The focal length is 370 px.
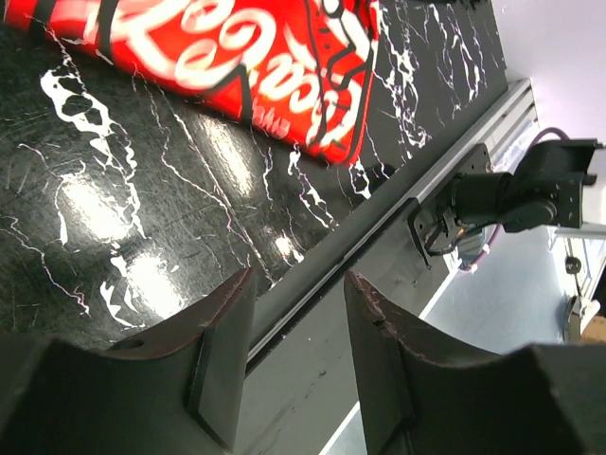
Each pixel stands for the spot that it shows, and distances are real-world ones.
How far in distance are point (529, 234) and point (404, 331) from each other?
2.168ft

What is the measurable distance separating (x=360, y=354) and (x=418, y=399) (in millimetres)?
59

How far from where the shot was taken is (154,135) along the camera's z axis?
246 mm

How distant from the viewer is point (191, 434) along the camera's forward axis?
0.234ft

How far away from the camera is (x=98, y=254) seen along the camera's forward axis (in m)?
0.227

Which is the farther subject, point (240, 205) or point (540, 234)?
point (540, 234)

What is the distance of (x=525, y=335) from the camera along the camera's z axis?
641 mm

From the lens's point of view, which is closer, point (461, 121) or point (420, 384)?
point (420, 384)

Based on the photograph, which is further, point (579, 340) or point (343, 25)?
point (579, 340)

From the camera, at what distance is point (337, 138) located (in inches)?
13.00

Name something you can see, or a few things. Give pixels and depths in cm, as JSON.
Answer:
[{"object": "shirt", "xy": [238, 57], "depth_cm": 26.2}]

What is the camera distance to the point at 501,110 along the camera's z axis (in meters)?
0.559

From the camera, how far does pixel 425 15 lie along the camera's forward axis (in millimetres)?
430

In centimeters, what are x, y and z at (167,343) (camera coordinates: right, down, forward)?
(-2.7, 2.2, 7.3)

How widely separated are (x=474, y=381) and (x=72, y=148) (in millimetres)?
243

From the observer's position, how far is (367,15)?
1.136ft

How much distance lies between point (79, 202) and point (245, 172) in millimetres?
117

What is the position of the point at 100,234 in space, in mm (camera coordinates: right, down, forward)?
(-126, 2, 227)
